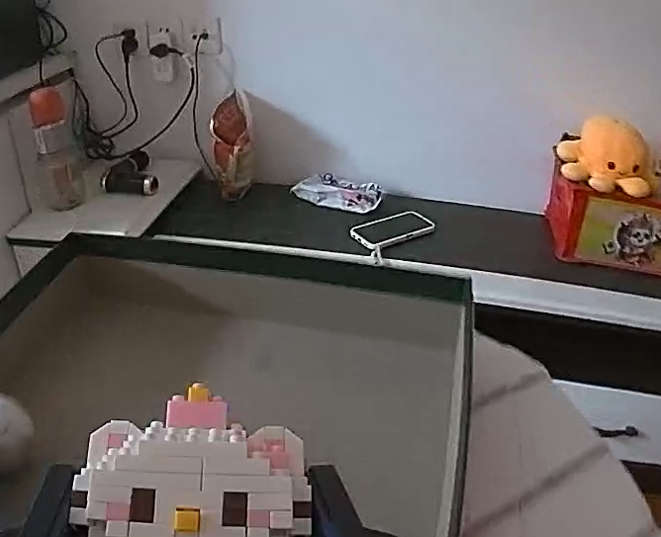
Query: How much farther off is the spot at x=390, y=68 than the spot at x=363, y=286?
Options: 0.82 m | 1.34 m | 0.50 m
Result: 0.82 m
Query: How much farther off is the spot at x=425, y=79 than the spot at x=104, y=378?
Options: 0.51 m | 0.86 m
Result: 0.86 m
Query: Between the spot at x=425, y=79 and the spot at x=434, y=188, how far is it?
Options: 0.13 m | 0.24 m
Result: 0.24 m
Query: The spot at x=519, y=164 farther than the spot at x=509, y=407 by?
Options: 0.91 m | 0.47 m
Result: 0.91 m
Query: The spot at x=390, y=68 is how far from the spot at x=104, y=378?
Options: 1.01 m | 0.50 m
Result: 1.01 m
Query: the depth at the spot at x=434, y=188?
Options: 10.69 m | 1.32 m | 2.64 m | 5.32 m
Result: 1.32 m
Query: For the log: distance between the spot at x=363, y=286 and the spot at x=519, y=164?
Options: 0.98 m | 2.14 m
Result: 0.98 m
